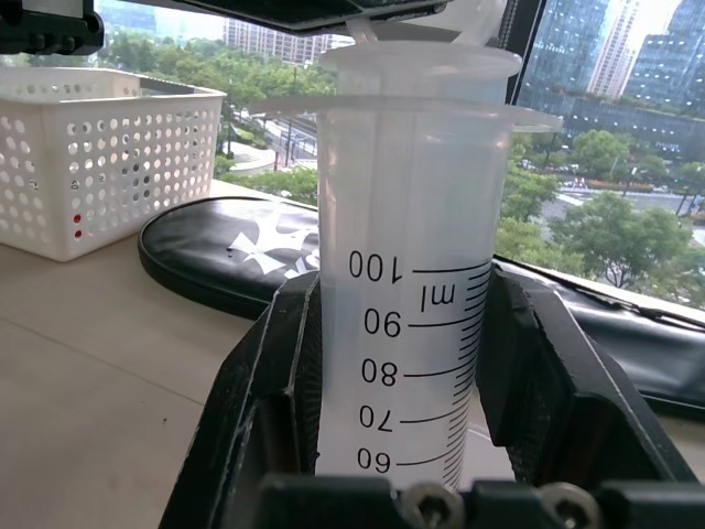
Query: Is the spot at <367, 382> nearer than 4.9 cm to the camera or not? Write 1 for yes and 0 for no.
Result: 0
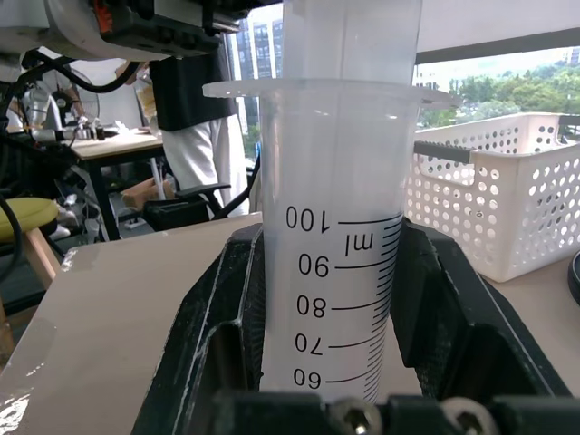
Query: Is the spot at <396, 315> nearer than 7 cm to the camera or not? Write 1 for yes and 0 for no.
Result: 0
